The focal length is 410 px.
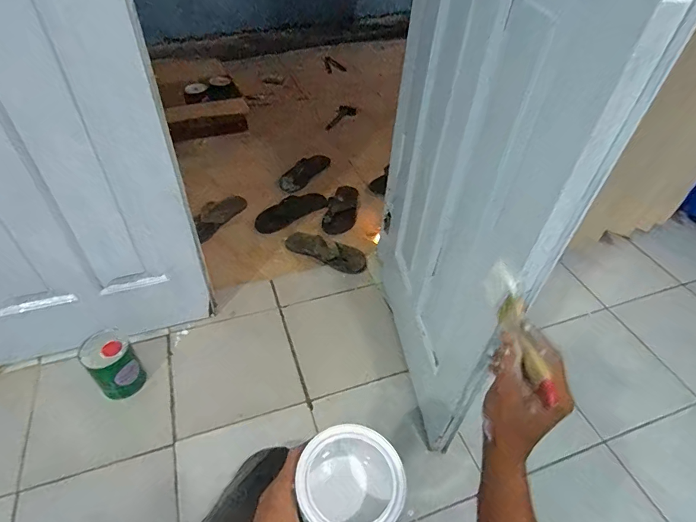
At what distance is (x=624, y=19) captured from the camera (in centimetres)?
32.8

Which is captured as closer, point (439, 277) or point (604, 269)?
point (439, 277)

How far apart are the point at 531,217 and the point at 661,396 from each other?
883 millimetres

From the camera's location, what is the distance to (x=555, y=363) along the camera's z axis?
43.6 cm

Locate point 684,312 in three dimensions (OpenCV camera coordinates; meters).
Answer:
(0.990, 0.153, 1.235)

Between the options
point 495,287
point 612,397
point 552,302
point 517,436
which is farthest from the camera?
point 552,302

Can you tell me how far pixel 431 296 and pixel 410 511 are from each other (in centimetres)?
42.5

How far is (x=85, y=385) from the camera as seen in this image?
3.172ft

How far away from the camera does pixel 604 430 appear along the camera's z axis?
3.078 ft

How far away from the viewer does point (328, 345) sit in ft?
3.588

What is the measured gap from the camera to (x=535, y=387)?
0.434 meters

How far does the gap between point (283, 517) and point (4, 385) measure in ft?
3.113

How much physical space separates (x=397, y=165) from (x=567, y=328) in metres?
0.675

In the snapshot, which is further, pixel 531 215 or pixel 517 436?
pixel 531 215

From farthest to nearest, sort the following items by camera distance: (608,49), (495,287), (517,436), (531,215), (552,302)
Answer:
1. (552,302)
2. (495,287)
3. (531,215)
4. (517,436)
5. (608,49)

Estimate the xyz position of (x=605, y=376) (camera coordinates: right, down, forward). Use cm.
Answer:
(65.6, 29.5, 106.4)

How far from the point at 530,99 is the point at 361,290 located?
2.711 ft

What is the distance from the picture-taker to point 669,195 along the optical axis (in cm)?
118.3

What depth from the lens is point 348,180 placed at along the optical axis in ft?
5.554

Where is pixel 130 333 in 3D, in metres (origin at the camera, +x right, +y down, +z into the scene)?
(-0.569, 0.188, 1.055)

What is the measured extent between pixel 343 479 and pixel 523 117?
471mm

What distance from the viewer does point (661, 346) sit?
116.1 cm
